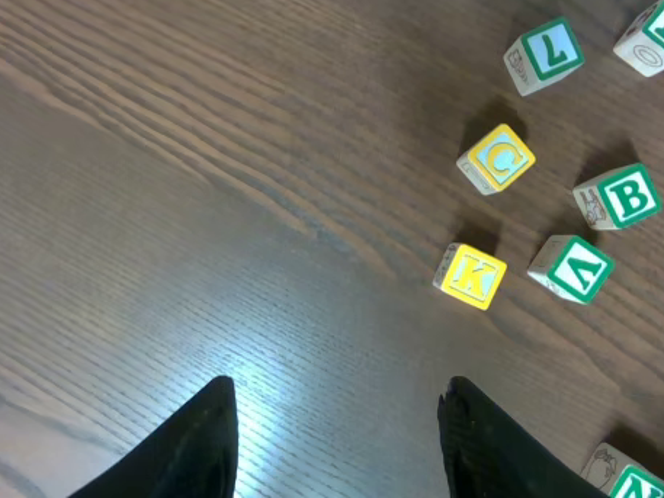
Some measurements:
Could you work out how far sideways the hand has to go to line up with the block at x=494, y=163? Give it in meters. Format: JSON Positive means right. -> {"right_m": 0.093}
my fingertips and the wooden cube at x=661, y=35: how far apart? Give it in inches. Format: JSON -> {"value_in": 11.8}
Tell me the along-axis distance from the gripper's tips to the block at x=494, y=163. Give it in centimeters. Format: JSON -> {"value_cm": 19.5}
